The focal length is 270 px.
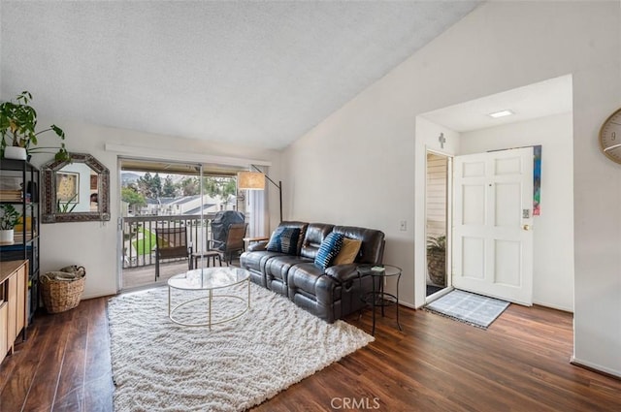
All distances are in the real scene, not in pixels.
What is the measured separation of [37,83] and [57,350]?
8.43ft

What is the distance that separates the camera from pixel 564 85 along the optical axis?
7.89 ft

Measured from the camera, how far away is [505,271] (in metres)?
3.47

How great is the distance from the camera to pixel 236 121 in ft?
13.2

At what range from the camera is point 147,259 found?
4539mm

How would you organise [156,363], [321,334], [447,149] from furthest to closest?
[447,149] → [321,334] → [156,363]

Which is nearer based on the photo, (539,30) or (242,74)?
(539,30)

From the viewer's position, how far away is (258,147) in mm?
5023

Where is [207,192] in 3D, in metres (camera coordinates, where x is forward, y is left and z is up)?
(4.57, 1.74, 0.23)

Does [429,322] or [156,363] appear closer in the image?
[156,363]

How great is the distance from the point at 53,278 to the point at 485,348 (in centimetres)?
449

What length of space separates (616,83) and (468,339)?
234 centimetres

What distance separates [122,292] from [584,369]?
4.98 meters

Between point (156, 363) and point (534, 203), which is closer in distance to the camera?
point (156, 363)

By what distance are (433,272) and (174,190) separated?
429cm

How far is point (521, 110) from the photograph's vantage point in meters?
3.03

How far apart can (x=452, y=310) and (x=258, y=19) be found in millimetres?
3664

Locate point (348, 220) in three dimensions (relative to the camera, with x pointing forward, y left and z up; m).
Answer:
(3.99, -0.56, -0.21)

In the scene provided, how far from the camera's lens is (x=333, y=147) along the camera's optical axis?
14.0ft

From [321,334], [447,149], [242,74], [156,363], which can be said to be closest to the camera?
[156,363]

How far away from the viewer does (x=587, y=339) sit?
6.88ft

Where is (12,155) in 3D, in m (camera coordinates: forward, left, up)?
(2.52, 2.76, 0.47)

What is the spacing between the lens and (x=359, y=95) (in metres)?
3.81
